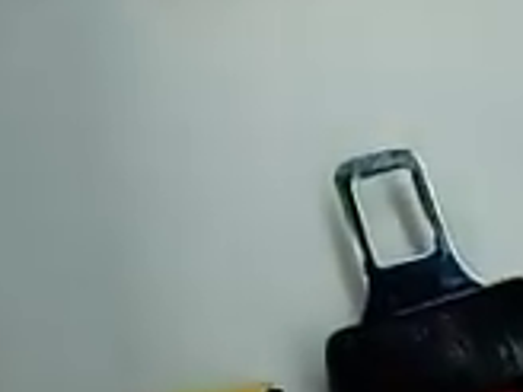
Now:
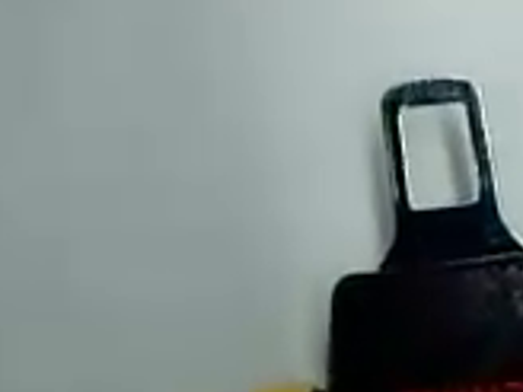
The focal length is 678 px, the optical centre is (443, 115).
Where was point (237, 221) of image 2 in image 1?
[215, 293]
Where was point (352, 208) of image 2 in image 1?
[319, 273]
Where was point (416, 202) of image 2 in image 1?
[380, 260]
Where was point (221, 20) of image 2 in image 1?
[172, 112]
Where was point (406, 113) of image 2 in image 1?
[358, 184]
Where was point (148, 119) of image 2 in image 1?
[117, 209]
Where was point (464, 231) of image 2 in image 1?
[427, 278]
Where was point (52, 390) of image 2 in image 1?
out of view
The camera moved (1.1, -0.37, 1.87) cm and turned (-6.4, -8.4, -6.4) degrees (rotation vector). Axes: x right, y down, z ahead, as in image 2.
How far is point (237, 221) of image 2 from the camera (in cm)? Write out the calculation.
In image 1: (215, 293)
Lens distortion: too large to triangulate
Estimated depth ~ 14.9 cm
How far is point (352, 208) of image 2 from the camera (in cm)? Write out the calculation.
In image 1: (319, 273)
Lens distortion: too large to triangulate
Estimated depth ~ 15.1 cm
